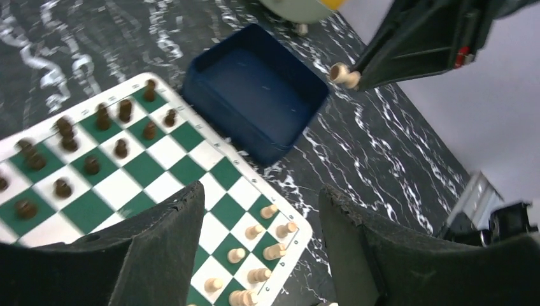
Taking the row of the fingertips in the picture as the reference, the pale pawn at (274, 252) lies below it.
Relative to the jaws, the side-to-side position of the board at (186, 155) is 10 centimetres left.
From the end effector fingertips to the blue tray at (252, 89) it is 35 centimetres.
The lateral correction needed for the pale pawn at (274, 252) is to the right.
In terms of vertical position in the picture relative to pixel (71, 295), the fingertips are further up.
